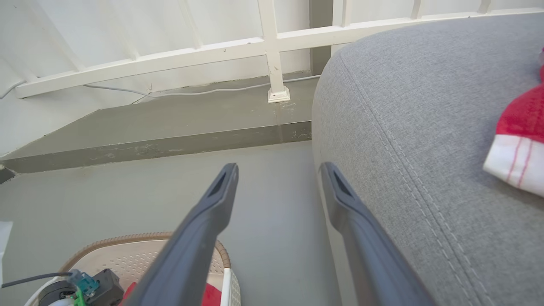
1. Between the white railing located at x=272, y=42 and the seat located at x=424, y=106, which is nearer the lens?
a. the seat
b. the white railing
a
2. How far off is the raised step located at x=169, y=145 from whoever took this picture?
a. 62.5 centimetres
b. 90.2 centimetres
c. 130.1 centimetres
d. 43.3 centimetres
a
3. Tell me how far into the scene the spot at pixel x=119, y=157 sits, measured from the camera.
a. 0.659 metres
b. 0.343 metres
a
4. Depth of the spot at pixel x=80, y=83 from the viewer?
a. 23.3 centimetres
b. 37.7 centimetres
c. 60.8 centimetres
c
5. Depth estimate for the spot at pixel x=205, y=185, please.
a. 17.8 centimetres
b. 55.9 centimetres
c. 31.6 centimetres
b
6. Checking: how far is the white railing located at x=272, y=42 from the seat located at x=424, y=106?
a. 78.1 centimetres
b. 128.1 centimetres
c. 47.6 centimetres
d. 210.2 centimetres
c
